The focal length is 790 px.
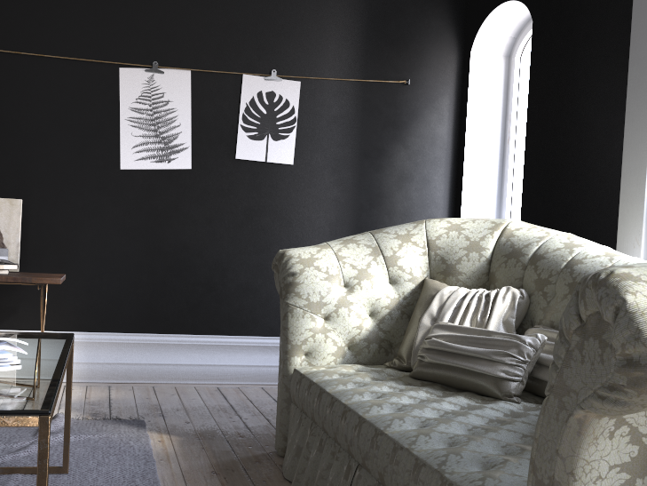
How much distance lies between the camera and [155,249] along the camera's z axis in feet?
17.0

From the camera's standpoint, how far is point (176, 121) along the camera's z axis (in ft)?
17.1

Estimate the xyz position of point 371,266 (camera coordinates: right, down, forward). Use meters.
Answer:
(0.22, 0.11, 3.66)

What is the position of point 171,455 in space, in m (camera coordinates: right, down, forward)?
(-0.67, 0.94, 3.43)

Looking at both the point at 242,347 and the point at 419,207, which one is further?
the point at 419,207

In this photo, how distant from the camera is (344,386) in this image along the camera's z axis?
2975mm

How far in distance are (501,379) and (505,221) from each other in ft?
3.56

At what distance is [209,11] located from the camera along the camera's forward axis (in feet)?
17.3

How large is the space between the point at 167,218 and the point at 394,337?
218cm

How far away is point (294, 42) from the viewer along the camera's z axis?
544 centimetres

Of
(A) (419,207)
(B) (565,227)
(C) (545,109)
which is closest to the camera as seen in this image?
(B) (565,227)

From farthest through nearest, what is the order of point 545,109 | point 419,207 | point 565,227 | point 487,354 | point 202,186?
point 419,207, point 202,186, point 545,109, point 565,227, point 487,354

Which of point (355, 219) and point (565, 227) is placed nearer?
point (565, 227)

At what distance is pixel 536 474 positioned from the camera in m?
1.46

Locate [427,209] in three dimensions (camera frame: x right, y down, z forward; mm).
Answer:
(743, -240, 5713)

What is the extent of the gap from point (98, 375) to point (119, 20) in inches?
91.0

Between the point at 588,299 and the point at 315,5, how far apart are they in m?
4.52

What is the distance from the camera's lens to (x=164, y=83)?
5197mm

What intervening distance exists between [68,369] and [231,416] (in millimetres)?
1437

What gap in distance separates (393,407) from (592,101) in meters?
2.41

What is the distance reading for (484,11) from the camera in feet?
18.1

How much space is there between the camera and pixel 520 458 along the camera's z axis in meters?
1.95

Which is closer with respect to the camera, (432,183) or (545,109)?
(545,109)
